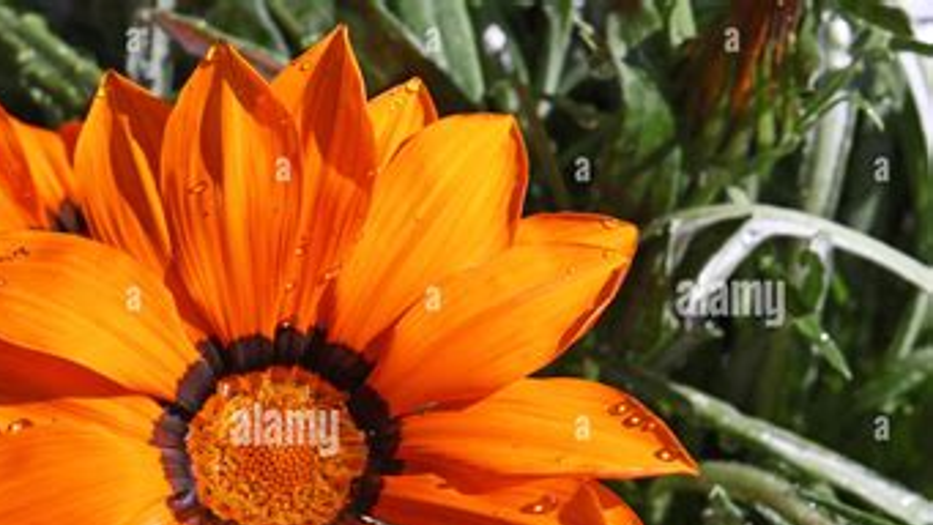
Q: For the flower center disc at column 277, row 452, is its width over 4 centimeters?
A: No
Q: Please work out how wide the orange petal at column 231, row 195 is. Answer in cm.
A: I'd estimate 1.3 centimeters.
Q: I'm curious how long the orange petal at column 231, row 195 is. Answer in cm.
A: About 2.9 centimeters.
Q: From the camera, how far is the flower center disc at column 277, row 452? Answer in cm.
A: The camera is 28.7 centimeters from the flower center disc at column 277, row 452.
Q: Between the flower center disc at column 277, row 452 and the orange petal at column 231, row 195, what's the distance? Answer in cm.
A: Around 2.9 centimeters, point to point.
